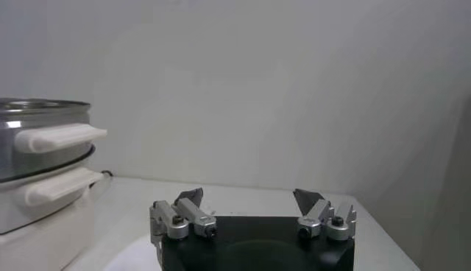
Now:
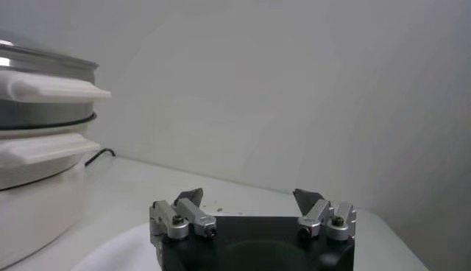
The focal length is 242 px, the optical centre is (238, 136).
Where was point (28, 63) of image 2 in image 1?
[39, 120]
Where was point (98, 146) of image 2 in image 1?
[101, 175]
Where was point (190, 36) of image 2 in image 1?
[167, 59]
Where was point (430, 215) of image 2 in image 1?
[399, 191]
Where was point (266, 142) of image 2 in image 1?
[249, 146]
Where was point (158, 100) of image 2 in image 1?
[146, 120]
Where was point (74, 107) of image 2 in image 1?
[78, 146]
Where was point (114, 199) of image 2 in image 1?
[119, 216]
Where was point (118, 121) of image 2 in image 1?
[111, 144]
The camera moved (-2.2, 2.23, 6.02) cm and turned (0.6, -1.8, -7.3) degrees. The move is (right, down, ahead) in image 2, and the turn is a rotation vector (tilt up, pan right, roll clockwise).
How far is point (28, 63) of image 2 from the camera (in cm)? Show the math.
In image 1: (39, 120)
Lens distortion: small
With the camera's turn undone = (39, 120) rotated by (-0.6, 1.8, 7.3) degrees = (55, 99)
Parallax in y = 99 − 63 = 36 px
Pixels from centre = 99 − 136 = -37 px
Depth = (focal length × move down − pixels from centre × move ahead) / parallax = (242 × 2.23 − (-37) × 6.02) / 36 = (539.66 − (-222.74)) / 36 = 762.4 / 36 = 21.2 cm
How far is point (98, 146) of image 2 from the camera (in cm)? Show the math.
In image 1: (101, 175)
Lens distortion: small
With the camera's turn undone = (101, 175) rotated by (-0.6, 1.8, 7.3) degrees = (107, 160)
Parallax in y = 160 − 146 = 14 px
Pixels from centre = 160 − 136 = 24 px
Depth = (focal length × move down − pixels from centre × move ahead) / parallax = (242 × 2.23 − 24 × 6.02) / 14 = (539.66 − 144.48) / 14 = 395.18 / 14 = 28.2 cm
